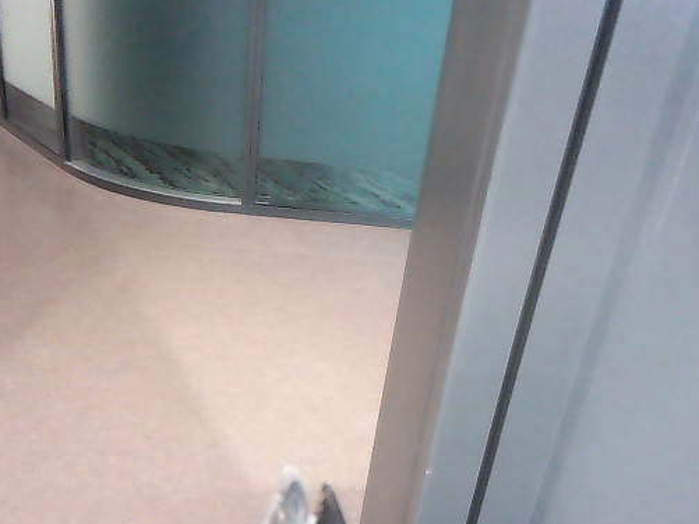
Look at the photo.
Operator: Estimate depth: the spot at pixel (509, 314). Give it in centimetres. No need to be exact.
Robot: 22 cm from the camera.
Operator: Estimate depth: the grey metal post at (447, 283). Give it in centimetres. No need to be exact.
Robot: 24 cm from the camera.
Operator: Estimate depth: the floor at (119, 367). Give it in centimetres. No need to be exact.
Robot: 152 cm from the camera.
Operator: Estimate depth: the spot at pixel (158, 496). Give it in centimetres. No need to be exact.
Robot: 119 cm from the camera.
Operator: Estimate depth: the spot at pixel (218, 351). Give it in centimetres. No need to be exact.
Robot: 162 cm from the camera.
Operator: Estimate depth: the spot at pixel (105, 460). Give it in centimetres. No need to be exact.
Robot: 125 cm from the camera.
